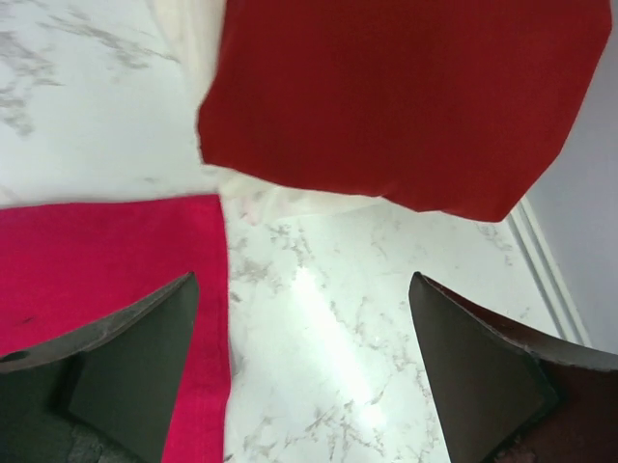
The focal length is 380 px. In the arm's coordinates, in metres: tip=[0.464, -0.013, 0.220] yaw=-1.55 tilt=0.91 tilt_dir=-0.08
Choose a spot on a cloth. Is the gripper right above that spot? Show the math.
Cloth: pixel (438, 105)
Where the gripper would land: (274, 263)
Offset right in the picture ~ 0.096 m
Offset up in the picture ~ 0.104 m
Picture right, in the arm's axes = (cos(yaw), sin(yaw)) = (cos(-1.55), sin(-1.55)) = (0.021, -1.000)
Picture up, in the arm's axes = (-sin(yaw), cos(yaw)) = (1.000, 0.021)
Move = offset right * picture right + offset up * picture up = 0.096 * (0.021, -1.000) + 0.104 * (1.000, 0.021) = (0.106, -0.094) m
Goal = tip + move = (0.464, -0.013) + (0.106, -0.094) = (0.570, -0.107) m
Distance to move = sqrt(0.106**2 + (-0.094)**2) = 0.142 m
Lined up (within 0.02 m)? 0.142 >= 0.02, so no
